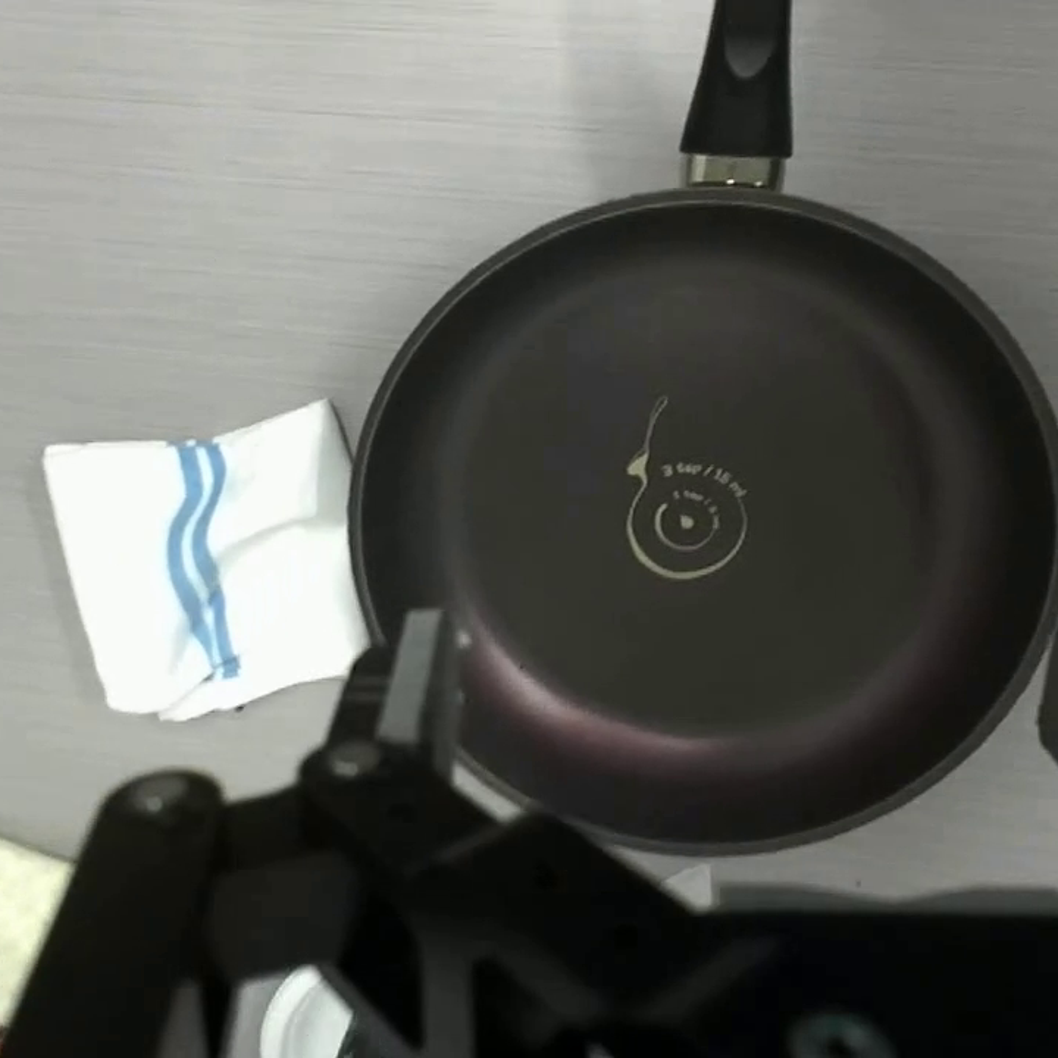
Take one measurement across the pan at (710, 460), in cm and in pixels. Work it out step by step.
Actual size ≈ 32.0 cm
Opposite edges: (527, 236), (903, 801)
Size in the image = √((903 - 527)² + (801 - 236)²) = 679 px
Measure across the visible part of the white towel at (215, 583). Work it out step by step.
Actual size ≈ 15.3 cm
Opposite edges: (192, 440), (236, 707)
Size in the image = √((236 - 192)² + (707 - 440)²) = 271 px
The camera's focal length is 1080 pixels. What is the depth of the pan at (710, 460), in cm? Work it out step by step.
Distance from the camera = focal length · actual size / size in the image = 1080 · 32.0 / 679 = 50.9 cm
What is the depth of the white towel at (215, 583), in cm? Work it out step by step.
Distance from the camera = focal length · actual size / size in the image = 1080 · 15.3 / 271 = 61.0 cm
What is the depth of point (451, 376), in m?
0.520
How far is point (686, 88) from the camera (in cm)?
47.6
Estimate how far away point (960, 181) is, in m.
0.469
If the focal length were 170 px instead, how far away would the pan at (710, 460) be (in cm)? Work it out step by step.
Distance from the camera = focal length · actual size / size in the image = 170 · 32.0 / 679 = 8.0 cm
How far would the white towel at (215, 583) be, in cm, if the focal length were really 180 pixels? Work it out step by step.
Distance from the camera = focal length · actual size / size in the image = 180 · 15.3 / 271 = 10.2 cm
